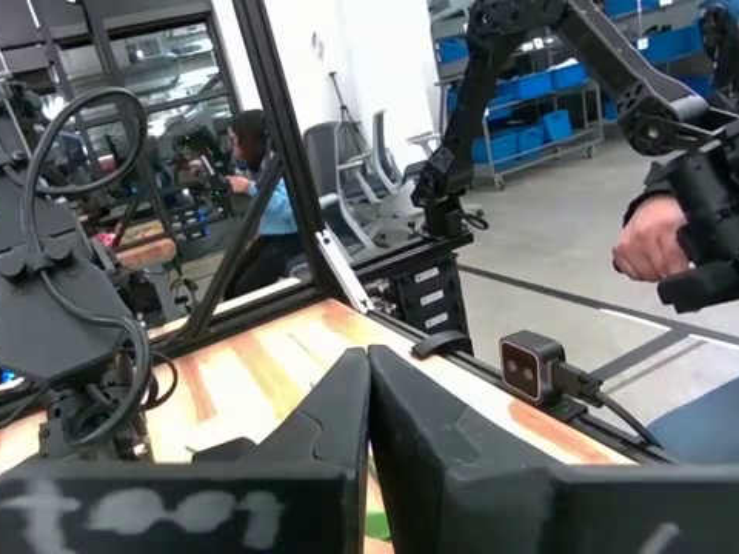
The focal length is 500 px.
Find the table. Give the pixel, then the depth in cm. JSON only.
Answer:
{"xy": [307, 357], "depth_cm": 60.8}

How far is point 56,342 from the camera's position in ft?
0.799

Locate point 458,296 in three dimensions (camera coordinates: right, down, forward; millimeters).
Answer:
(152, 34, 889)

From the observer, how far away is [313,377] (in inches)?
21.90

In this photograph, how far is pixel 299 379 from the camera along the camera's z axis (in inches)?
22.02

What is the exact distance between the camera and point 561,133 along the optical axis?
5268 mm

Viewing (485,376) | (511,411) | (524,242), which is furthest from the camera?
(524,242)

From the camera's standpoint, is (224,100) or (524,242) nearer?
(524,242)

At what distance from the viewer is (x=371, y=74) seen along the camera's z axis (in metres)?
4.220

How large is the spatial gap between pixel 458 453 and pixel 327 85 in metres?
4.580

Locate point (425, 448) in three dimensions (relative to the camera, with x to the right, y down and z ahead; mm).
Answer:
(7, 22, 65)

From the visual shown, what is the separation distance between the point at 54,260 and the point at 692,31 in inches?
256.08

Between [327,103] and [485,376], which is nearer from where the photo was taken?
[485,376]

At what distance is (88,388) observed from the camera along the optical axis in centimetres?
26.6

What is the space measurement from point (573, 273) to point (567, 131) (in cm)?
298.7

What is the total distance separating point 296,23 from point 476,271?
8.773 ft

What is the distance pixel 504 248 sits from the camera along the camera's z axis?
11.482 feet

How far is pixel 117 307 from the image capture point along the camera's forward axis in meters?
0.261
